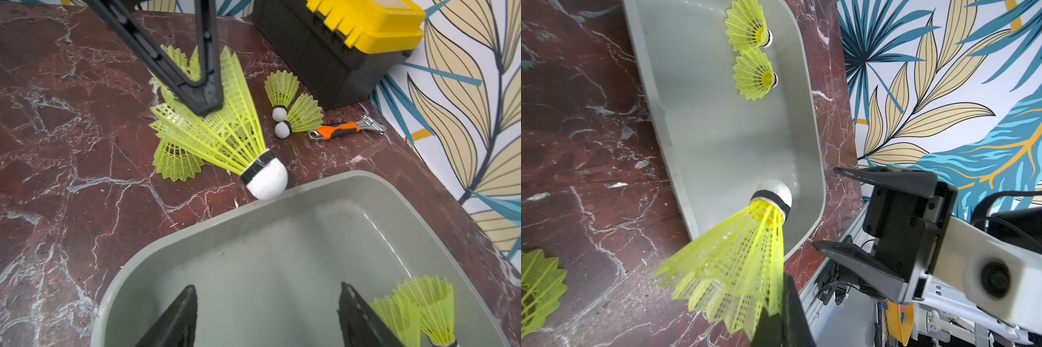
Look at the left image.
Input: Before grasping the neon yellow-green shuttlecock at pixel (231, 132), should you move the gripper right? Write 1 for yes and 0 for no.
Output: 0
Input: Which way is the orange-handled wrench at pixel (341, 130), left or right of the gripper jaws?
Output: Right.
Input: Distance from the jaw tips to the orange-handled wrench at pixel (341, 130) along the approach axis?
Output: Roughly 342 mm.
Input: Fingertips to the yellow-lidded black toolbox at pixel (338, 25): how far?
Output: Roughly 388 mm.
Input: The grey storage box at pixel (124, 272): how far in front of the fingers, along the direction the hand points?
Output: Roughly 55 mm.
Input: how far forward along the gripper's axis is the neon yellow-green shuttlecock at pixel (231, 132) relative to the finger tips
Output: Roughly 56 mm.
